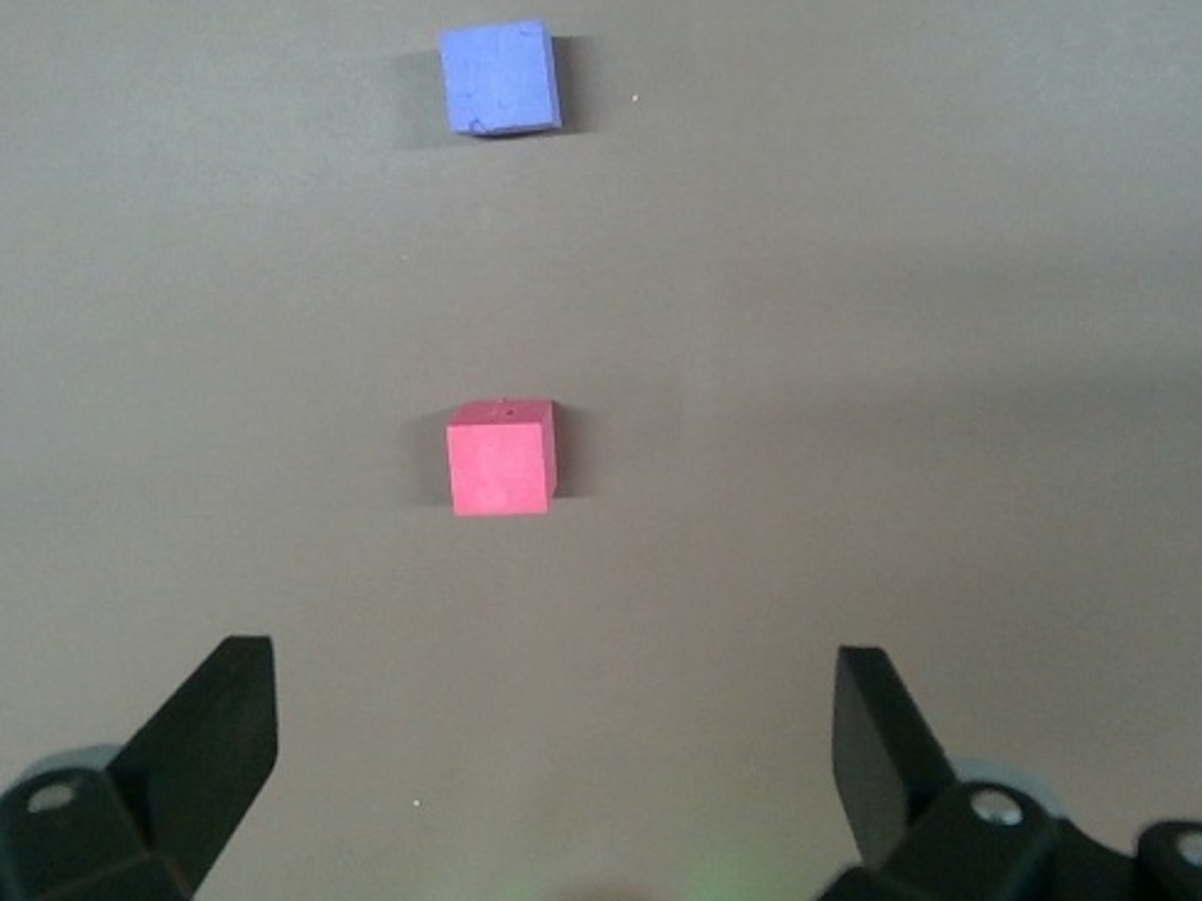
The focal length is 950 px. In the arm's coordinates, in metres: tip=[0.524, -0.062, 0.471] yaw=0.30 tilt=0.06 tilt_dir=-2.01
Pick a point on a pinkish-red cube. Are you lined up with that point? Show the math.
Pinkish-red cube: at (501, 440)
Where the gripper would land: (628, 340)
Gap right in the picture ≈ -0.078 m
Gap up in the picture ≈ -0.055 m
Picture right, in the arm's axes = (cos(yaw), sin(yaw)) = (cos(0.30), sin(0.30)) = (0.955, 0.296)
Picture up, in the arm's axes = (-sin(yaw), cos(yaw)) = (-0.296, 0.955)
Move = gap right × picture right + gap up × picture up = -0.078 × (0.955, 0.296) + (-0.055) × (-0.296, 0.955) = (-0.058, -0.076) m
Goal = tip + move = (0.524, -0.062) + (-0.058, -0.076) = (0.466, -0.138) m
Distance to move = √((-0.058)² + (-0.076)²) = 0.096 m
Lined up (within 0.02 m)? 0.096 ≥ 0.02, so no
